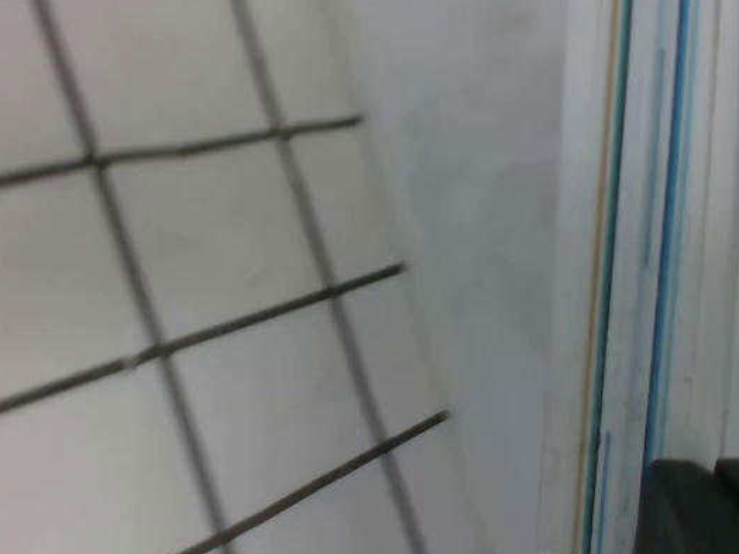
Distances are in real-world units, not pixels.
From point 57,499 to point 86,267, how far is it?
51 mm

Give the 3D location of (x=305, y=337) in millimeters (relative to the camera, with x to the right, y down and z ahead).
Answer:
(-17, 16, 222)

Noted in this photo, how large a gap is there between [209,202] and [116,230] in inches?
1.03

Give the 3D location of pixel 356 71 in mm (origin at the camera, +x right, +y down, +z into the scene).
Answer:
(-4, -60, 250)

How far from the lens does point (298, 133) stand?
237 mm

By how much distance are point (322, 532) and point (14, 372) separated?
0.083m

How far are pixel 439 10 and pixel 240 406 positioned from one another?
5.66 inches

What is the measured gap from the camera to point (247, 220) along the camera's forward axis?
220mm

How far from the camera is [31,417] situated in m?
0.176

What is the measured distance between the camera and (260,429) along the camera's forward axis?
8.12 inches

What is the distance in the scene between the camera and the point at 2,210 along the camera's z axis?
0.184 metres

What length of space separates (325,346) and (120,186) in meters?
0.065

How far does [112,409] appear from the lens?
18.6cm

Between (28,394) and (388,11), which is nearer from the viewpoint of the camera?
(28,394)

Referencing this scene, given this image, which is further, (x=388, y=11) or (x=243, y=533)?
(x=388, y=11)

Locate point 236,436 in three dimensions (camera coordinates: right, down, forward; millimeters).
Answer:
(-32, 38, 202)

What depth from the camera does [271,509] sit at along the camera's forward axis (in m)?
0.203

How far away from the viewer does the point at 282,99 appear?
0.776 ft

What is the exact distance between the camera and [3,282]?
0.180 m

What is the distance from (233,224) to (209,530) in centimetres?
7.5

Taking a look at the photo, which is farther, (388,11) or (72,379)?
(388,11)
